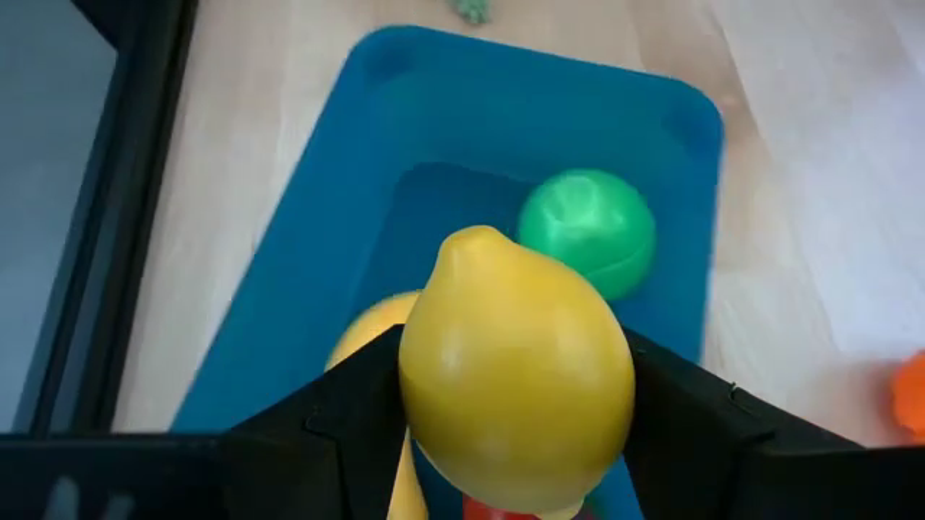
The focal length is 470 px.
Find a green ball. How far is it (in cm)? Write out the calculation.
Position in the image: (587, 230)
Edges: (537, 189), (651, 263)
Span in pixels = √((651 - 537)² + (263 - 189)²) = 136 px
Physical span ≈ 4.8 cm
Depth = focal length · physical span / span in pixels = 470 · 4.8 / 136 = 16.6 cm
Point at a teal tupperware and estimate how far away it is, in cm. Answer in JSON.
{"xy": [669, 123], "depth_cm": 15.9}
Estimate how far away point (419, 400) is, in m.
0.077
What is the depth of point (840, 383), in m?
0.181
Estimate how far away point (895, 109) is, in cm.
23.3
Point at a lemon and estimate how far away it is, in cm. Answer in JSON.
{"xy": [516, 371], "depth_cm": 7.0}
